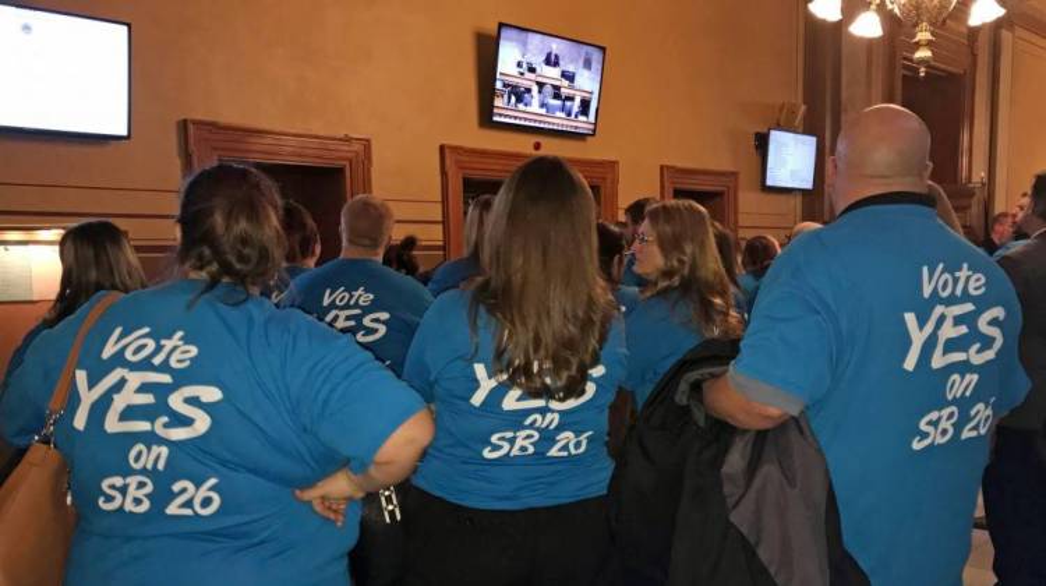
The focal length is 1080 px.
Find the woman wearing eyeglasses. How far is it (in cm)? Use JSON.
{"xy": [675, 292], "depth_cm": 306.5}
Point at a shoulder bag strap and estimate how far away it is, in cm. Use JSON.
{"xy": [71, 364], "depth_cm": 198.4}
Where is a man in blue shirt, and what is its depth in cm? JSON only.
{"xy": [364, 286], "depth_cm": 330.8}
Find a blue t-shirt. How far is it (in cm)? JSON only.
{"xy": [506, 419], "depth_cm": 234.1}
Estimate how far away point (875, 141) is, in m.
2.197
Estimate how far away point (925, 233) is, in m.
2.157
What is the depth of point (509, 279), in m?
2.316
